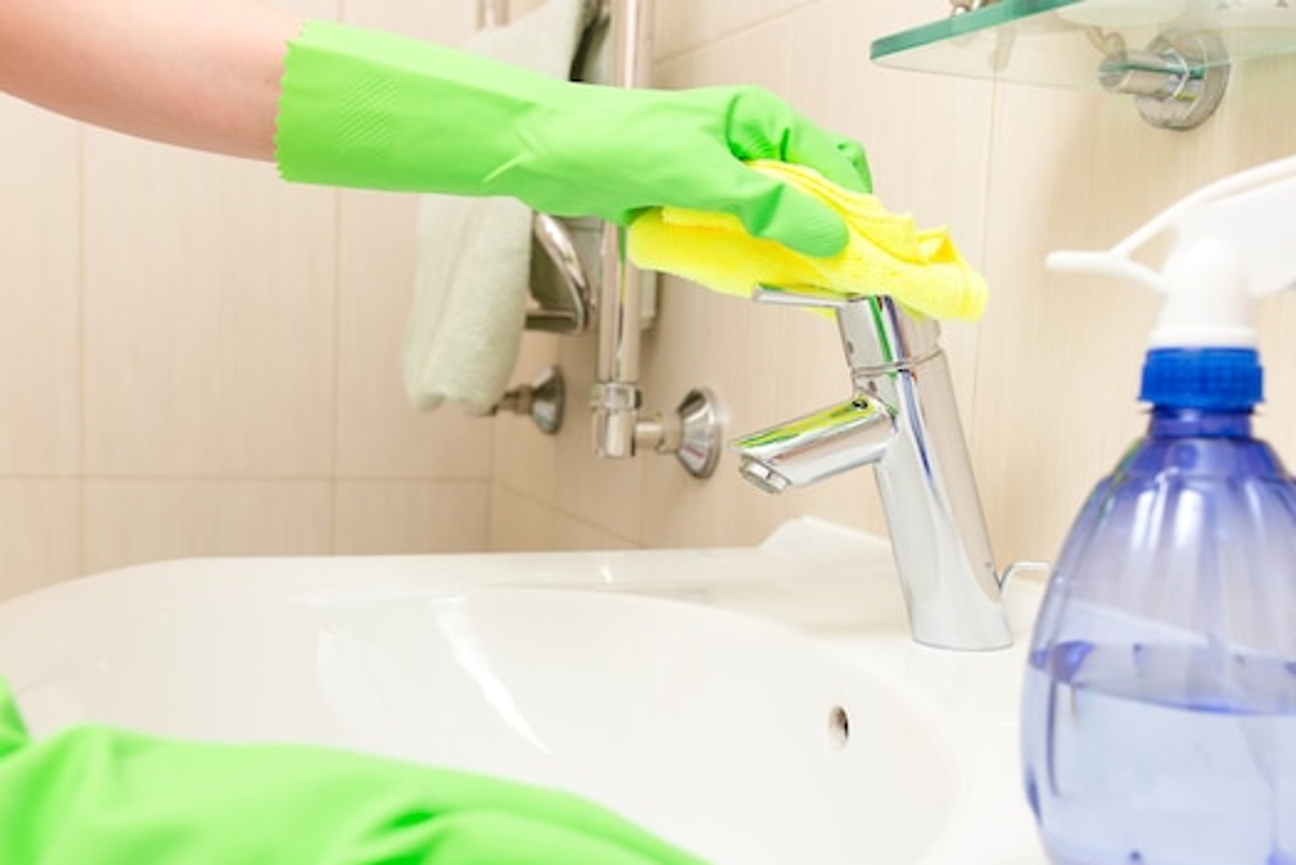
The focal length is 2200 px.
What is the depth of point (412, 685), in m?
0.980
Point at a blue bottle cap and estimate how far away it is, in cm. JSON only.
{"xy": [1203, 377], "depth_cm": 60.1}
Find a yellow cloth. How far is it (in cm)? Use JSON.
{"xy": [786, 268], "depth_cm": 88.6}
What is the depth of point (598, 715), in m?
0.981
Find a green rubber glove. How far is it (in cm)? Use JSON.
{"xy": [548, 137], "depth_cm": 89.1}
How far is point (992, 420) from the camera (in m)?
0.999
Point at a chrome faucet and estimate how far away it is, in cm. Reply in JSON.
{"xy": [900, 464], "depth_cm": 90.4}
